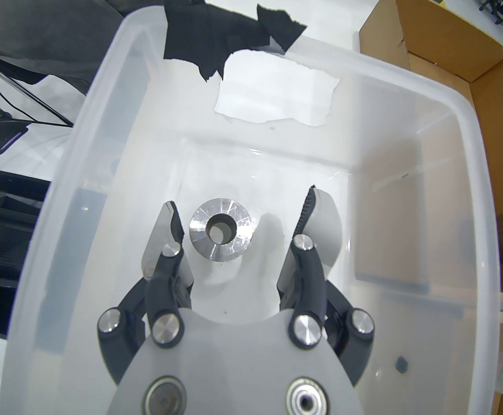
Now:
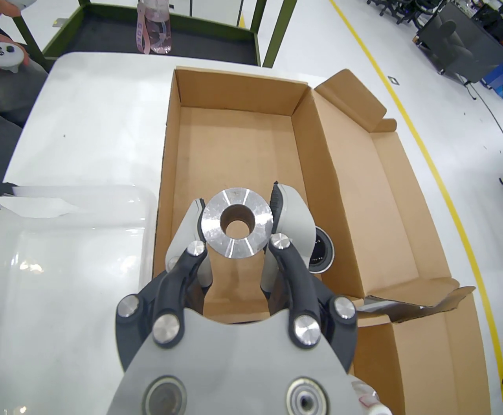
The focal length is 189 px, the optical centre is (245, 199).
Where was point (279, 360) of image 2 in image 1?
on the gripper
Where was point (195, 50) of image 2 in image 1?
out of view
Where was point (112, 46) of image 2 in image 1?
out of view
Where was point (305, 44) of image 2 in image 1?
hidden
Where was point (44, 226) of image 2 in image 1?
[217, 137]
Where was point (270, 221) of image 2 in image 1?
moved
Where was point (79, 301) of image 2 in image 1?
[257, 240]
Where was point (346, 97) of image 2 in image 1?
out of view
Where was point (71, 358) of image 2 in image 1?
[243, 312]
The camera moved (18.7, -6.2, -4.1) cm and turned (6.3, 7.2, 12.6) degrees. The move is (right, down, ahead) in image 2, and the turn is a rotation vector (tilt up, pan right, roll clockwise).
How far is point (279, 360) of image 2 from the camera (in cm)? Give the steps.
Same point in image 1: it moves with the camera, so can't triangulate
Depth by eye ≈ 5.1 cm
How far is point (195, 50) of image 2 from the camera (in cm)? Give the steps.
Same point in image 1: out of view, so can't triangulate
Depth by eye ≈ 66.2 cm
